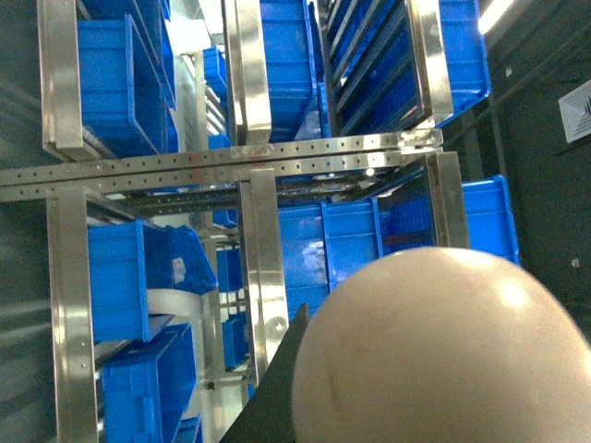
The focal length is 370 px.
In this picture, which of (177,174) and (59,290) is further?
(177,174)

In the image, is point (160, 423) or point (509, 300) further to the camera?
point (160, 423)

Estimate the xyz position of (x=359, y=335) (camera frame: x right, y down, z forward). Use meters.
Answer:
(0.011, 0.021, 0.071)

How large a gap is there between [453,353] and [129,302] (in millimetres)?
1135

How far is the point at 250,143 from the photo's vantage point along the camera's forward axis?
45.99 inches

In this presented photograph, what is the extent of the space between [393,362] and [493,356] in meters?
0.016

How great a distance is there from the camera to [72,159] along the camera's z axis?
1.181 meters

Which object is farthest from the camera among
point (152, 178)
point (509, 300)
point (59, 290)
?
point (152, 178)

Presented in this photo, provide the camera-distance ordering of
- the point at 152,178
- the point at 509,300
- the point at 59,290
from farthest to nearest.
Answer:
the point at 152,178
the point at 59,290
the point at 509,300

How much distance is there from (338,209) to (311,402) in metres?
1.055

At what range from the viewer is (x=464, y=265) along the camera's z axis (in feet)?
0.237

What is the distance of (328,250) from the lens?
1097 mm

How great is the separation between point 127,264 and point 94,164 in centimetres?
36.6

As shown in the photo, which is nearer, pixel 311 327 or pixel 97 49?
pixel 311 327

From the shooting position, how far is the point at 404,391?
2.41 inches

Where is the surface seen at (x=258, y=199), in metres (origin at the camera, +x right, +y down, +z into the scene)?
(-0.135, -0.083, 1.077)

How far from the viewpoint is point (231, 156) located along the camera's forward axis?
3.907ft

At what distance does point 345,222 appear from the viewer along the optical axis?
1.118 metres

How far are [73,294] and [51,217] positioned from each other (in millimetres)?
231

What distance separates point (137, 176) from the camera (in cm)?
118.8

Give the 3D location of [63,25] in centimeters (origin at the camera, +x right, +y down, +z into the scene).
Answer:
(-72.2, -60.8, 109.8)

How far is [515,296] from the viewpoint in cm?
6.6

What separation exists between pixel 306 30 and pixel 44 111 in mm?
799
